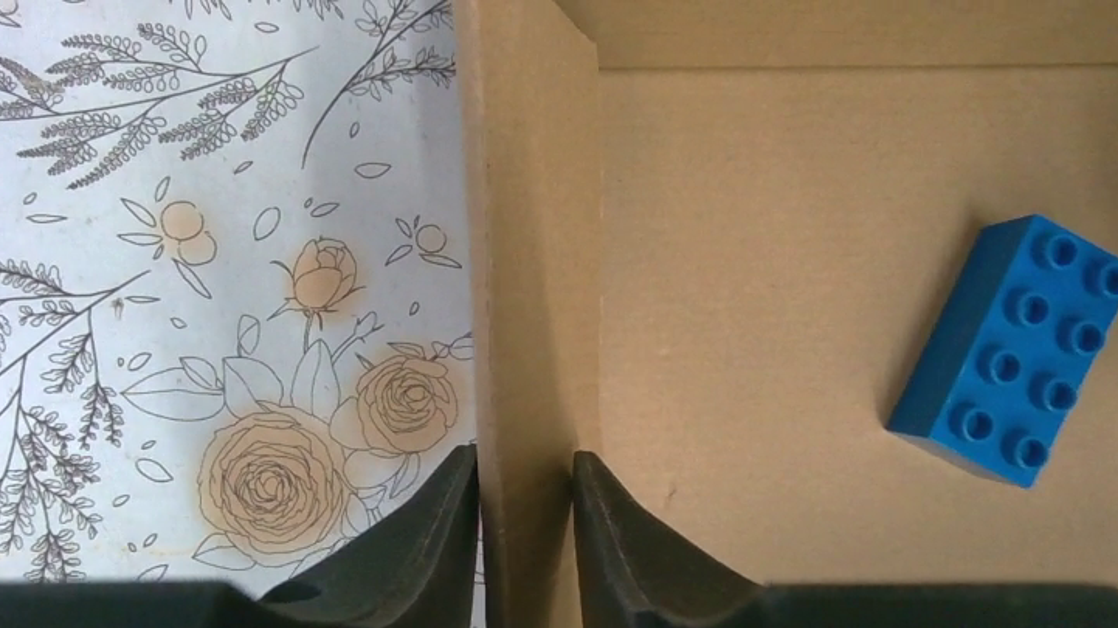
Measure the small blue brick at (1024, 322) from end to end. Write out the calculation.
Actual span ≈ 6.5 cm
Edge pixels: (957, 462), (1069, 232)
Span in pixels = √((1069 − 957)² + (462 − 232)²) = 256 px
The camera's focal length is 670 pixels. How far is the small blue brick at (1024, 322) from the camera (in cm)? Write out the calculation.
Distance = focal length × actual span / span in pixels = 670 × 6.5 / 256 = 17.0 cm
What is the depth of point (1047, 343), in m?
0.17
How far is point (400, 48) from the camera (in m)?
0.17
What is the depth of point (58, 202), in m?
0.17
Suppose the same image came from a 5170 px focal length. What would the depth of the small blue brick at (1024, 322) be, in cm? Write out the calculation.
Distance = focal length × actual span / span in pixels = 5170 × 6.5 / 256 = 131.3 cm
